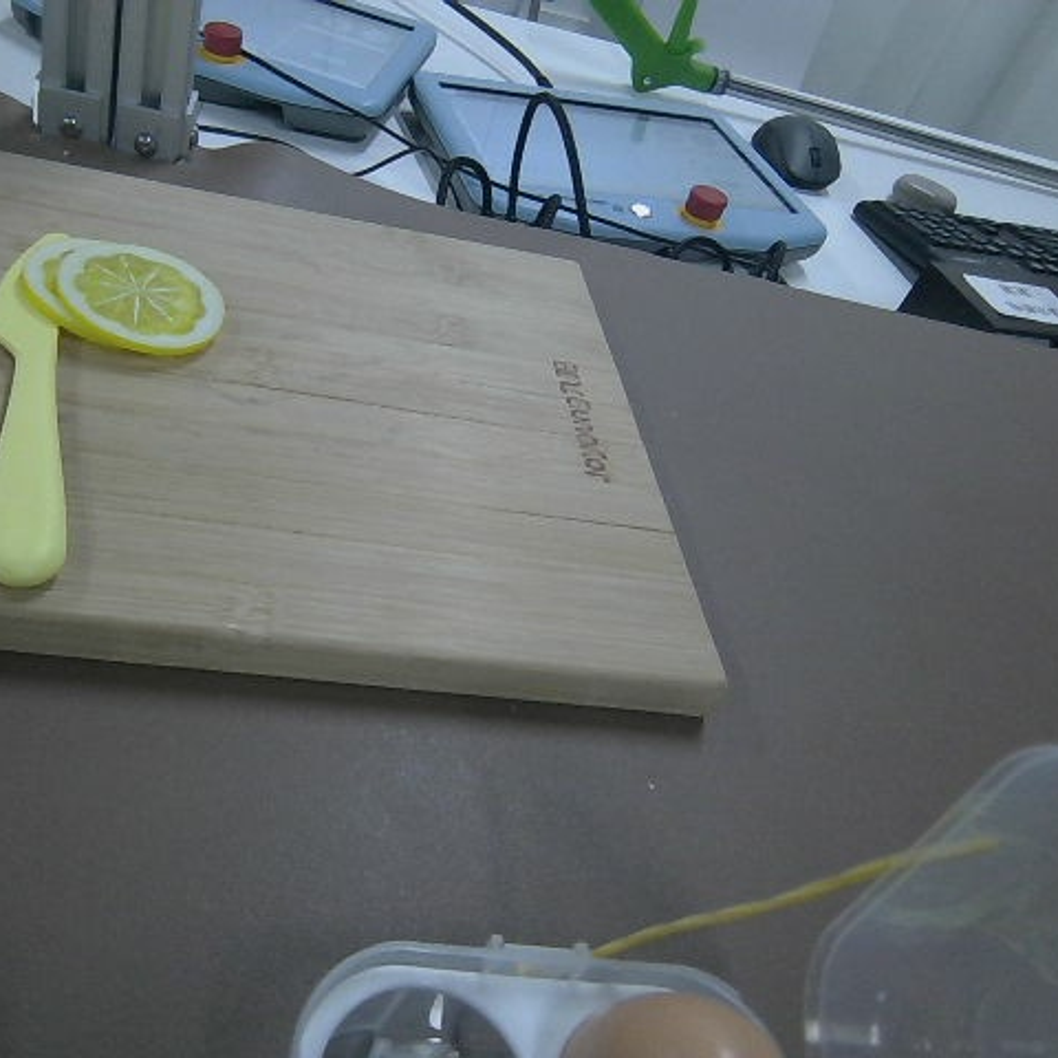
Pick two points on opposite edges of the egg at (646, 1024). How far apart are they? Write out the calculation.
Physical size ≈ 3.1 cm
Edges: (583, 1024), (757, 1024)
Apparent size = 757 - 583 = 174 px
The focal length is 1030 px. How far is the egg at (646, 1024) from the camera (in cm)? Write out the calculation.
Distance from the camera = focal length * physical size / apparent size = 1030 * 3.1 / 174 = 18.4 cm
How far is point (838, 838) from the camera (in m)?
0.29
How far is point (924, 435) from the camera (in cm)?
46.6
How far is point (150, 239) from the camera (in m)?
0.40
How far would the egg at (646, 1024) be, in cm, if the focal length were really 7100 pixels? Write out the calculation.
Distance from the camera = focal length * physical size / apparent size = 7100 * 3.1 / 174 = 126.5 cm
